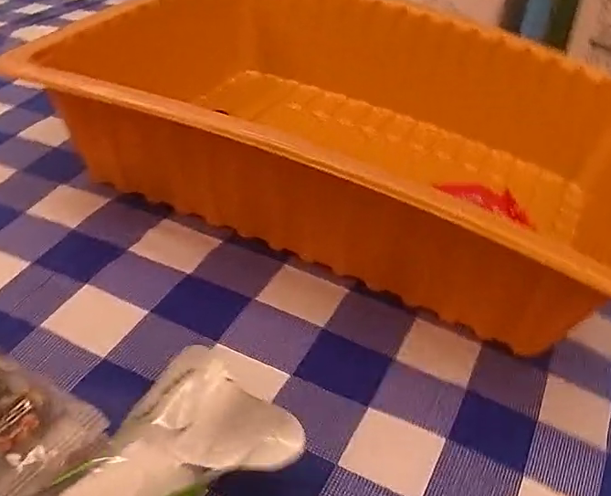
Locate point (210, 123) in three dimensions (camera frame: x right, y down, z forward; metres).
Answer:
(-0.031, -0.043, 0.230)

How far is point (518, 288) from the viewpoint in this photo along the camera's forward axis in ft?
0.75

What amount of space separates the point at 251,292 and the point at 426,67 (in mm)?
201

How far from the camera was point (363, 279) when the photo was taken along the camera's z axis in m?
0.27

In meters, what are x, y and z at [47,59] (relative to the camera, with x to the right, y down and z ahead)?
(-0.110, -0.088, 0.280)

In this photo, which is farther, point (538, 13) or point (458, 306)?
point (538, 13)

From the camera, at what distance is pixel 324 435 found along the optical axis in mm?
206

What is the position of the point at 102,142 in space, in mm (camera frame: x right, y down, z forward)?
(-85, -48, 283)

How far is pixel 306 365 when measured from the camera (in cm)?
23.0

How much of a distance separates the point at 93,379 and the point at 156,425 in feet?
0.16

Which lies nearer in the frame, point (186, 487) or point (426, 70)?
point (186, 487)

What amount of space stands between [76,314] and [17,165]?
4.71 inches

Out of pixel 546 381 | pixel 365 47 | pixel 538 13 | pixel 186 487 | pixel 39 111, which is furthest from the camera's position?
pixel 538 13

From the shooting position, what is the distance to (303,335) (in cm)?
24.2

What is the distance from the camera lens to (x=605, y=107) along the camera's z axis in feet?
1.15

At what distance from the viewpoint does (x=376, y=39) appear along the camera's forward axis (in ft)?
1.29

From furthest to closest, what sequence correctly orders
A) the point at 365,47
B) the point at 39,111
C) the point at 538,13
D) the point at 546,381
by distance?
the point at 538,13
the point at 365,47
the point at 39,111
the point at 546,381

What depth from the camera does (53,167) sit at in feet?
1.03

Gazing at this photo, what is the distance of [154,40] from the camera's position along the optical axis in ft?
1.14

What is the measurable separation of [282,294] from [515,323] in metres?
0.09

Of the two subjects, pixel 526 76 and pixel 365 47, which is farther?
pixel 365 47

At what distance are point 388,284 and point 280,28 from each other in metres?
0.22

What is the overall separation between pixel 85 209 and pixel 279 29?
0.19m
